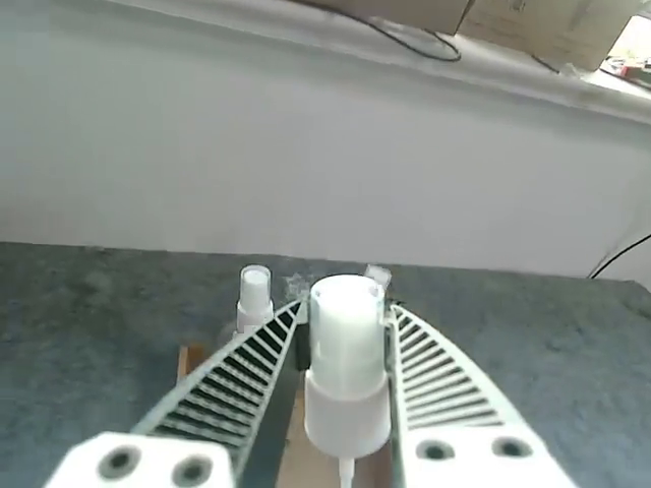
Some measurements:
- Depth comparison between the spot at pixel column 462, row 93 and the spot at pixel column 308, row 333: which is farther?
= spot at pixel column 462, row 93
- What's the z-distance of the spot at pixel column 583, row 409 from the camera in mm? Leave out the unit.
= 450
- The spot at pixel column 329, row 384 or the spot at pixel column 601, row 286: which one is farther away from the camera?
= spot at pixel column 601, row 286
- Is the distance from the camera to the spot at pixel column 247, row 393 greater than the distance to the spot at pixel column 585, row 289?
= no
